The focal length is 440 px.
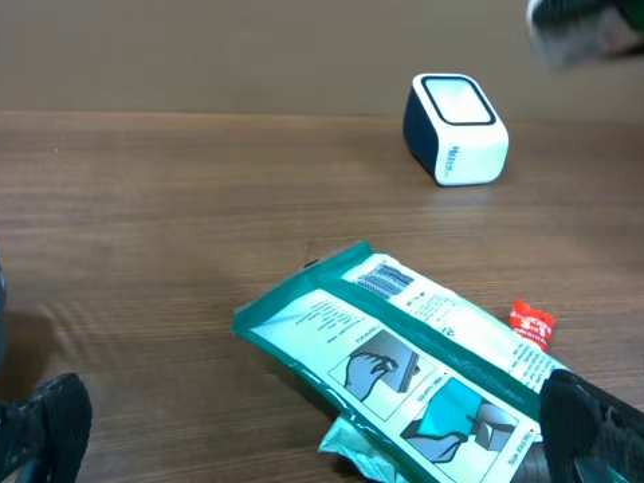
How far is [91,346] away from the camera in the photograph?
27.9 cm

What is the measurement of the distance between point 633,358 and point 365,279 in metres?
0.205

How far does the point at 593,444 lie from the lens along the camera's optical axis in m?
0.074

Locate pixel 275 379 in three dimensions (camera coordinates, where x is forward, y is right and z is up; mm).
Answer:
(275, -29, -87)

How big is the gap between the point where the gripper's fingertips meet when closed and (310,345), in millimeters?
156

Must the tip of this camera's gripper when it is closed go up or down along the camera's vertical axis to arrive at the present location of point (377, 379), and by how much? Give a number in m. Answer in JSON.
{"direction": "down", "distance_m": 0.039}

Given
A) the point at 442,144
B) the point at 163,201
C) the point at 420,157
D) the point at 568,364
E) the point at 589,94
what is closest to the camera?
the point at 568,364

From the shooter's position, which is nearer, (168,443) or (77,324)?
(168,443)

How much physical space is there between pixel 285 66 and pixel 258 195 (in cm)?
22.3

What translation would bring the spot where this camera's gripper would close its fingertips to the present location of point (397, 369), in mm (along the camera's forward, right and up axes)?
(141, 43, -35)

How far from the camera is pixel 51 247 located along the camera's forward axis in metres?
0.351

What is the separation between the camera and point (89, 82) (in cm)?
53.7

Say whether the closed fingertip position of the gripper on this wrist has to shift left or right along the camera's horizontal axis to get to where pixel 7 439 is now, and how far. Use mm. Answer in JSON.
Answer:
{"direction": "left", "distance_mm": 48}

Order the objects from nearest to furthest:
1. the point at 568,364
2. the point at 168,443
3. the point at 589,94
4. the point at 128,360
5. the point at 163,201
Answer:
the point at 168,443 → the point at 128,360 → the point at 568,364 → the point at 163,201 → the point at 589,94

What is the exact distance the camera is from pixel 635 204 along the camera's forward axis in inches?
19.91

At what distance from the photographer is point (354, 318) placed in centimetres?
27.1

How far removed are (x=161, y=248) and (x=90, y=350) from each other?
0.108 metres

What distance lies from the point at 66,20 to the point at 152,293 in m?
0.377

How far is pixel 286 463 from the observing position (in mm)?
234

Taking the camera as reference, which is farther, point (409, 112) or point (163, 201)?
point (409, 112)

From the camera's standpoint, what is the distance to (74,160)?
0.459 meters

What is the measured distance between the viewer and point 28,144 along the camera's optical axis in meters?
0.477

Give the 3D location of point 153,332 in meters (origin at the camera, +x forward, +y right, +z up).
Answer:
(0.294, -0.115, -0.062)

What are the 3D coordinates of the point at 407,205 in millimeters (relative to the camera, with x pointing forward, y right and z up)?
(452, 88, 37)

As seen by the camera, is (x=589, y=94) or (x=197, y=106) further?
(x=589, y=94)

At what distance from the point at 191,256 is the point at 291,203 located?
0.395ft

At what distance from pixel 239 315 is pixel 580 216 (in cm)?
39.5
